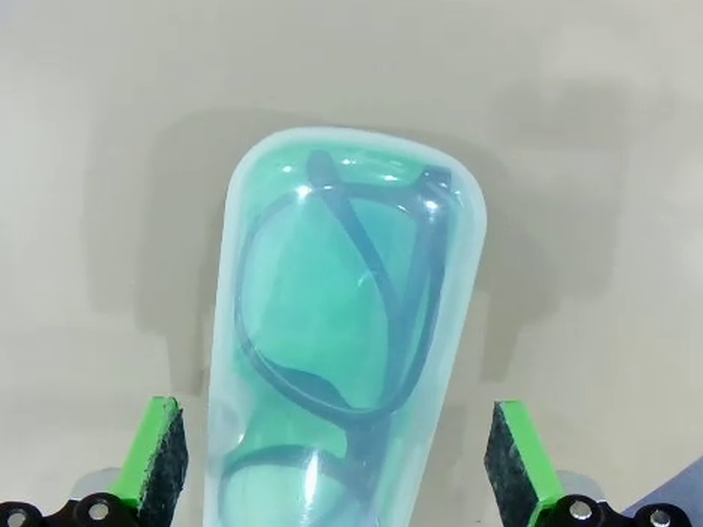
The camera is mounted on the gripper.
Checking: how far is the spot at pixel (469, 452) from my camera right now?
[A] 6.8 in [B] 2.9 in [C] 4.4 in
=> [A] 6.8 in
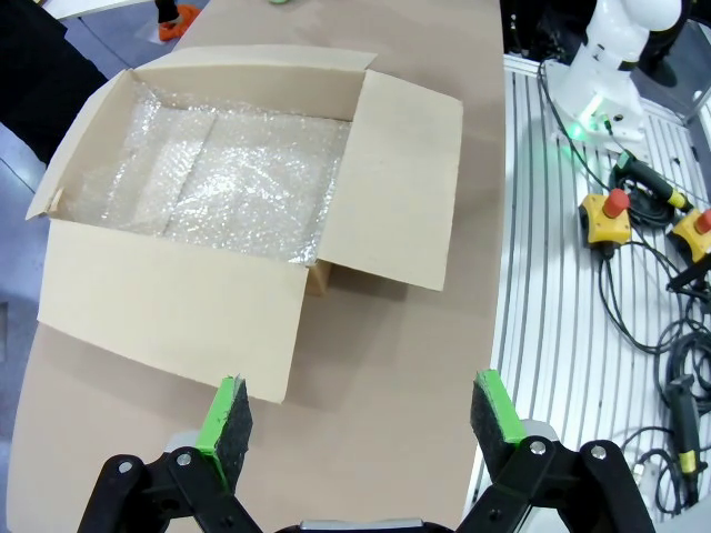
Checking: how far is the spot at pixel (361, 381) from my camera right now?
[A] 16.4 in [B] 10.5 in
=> [A] 16.4 in
